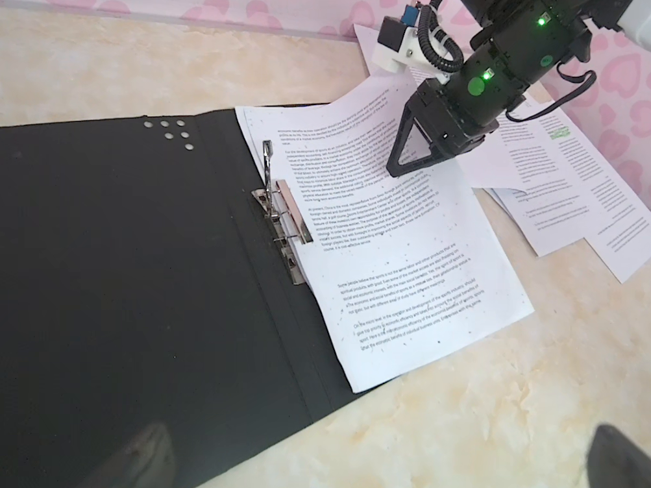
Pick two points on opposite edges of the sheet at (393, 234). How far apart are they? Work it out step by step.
Physical size ≈ 31.5 cm
Edges: (336, 101), (445, 355)
Size in pixels = √((445 - 336)² + (355 - 101)²) = 276 px
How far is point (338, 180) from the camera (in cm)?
48.8
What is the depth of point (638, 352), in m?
0.529
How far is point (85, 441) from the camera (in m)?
0.273
